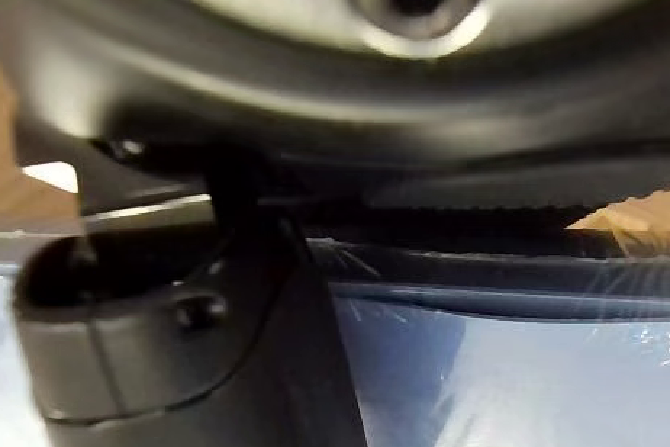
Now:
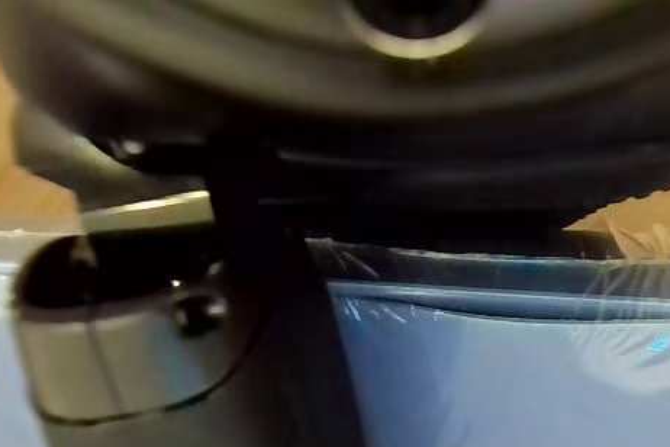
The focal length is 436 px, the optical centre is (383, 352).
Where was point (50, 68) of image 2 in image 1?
on the gripper
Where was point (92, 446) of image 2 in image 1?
on the gripper
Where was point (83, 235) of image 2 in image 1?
on the gripper
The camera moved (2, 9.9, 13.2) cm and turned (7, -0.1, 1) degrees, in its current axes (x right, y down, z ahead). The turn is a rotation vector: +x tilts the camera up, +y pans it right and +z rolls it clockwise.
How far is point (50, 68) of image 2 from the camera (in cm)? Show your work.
In image 1: it moves with the camera, so can't triangulate
Estimated depth: about 4.7 cm
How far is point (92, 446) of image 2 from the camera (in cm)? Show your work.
In image 1: it moves with the camera, so can't triangulate
Estimated depth: about 5.2 cm
